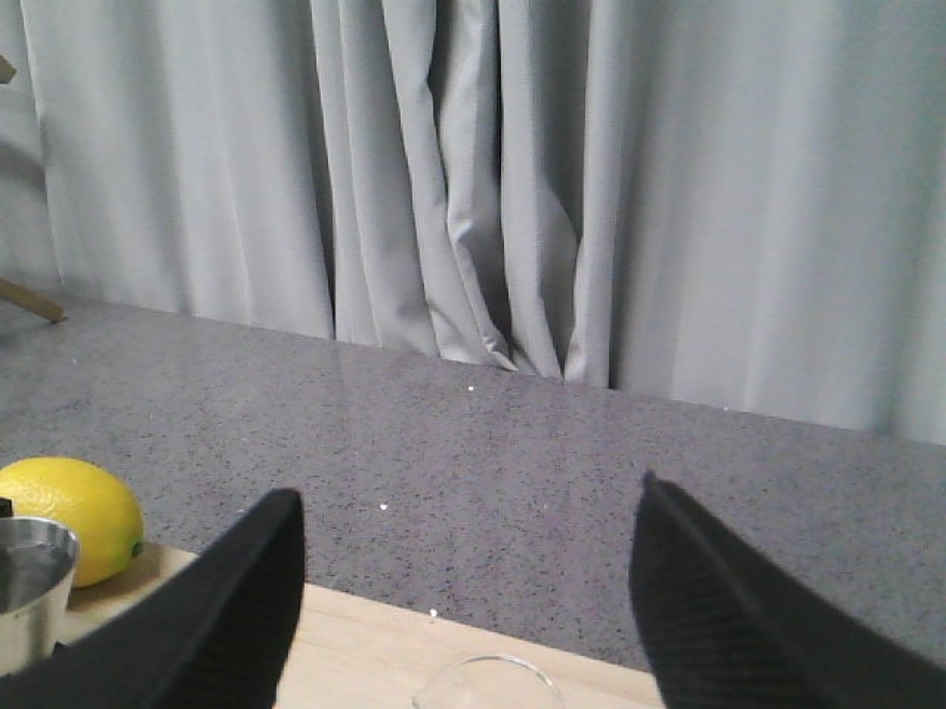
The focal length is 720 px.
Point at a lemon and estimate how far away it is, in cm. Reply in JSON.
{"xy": [70, 491], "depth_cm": 36.7}
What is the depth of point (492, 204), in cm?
61.2
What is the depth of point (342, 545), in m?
0.444
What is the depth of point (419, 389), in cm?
63.9
